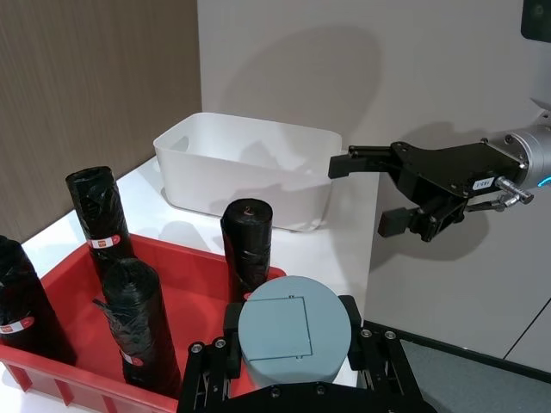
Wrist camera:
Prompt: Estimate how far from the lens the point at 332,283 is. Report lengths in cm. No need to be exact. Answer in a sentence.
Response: The distance from the camera to the point at 332,283 is 46 cm.

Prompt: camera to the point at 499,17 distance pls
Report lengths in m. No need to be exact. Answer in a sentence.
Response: The point at 499,17 is at a depth of 0.65 m.

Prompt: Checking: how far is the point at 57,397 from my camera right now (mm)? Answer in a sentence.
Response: The camera is separated from the point at 57,397 by 319 mm.

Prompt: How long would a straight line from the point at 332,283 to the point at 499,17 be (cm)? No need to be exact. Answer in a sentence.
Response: The vector from the point at 332,283 to the point at 499,17 has a length of 62 cm.

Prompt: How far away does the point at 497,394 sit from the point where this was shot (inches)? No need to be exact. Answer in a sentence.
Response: Looking through the camera, the point at 497,394 is about 38 in away.

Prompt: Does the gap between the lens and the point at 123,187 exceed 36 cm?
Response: yep

